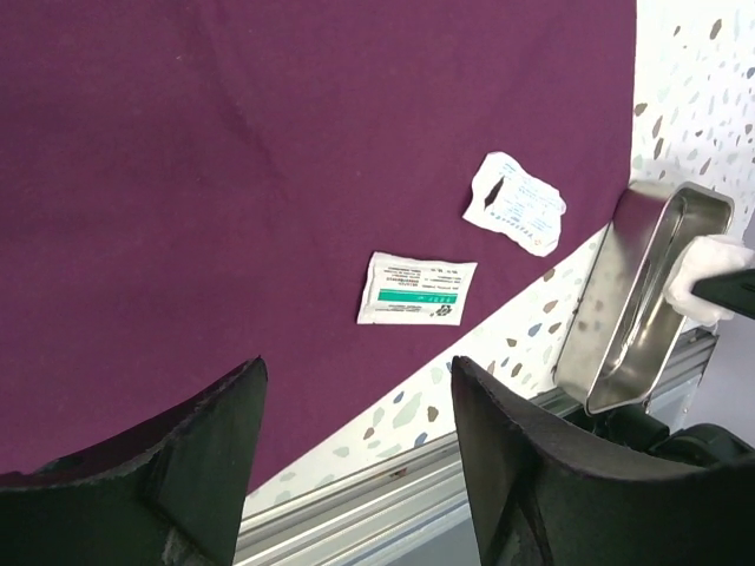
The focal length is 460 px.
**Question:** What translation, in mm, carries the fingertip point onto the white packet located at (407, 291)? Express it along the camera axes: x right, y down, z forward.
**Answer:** (23, -21, 158)

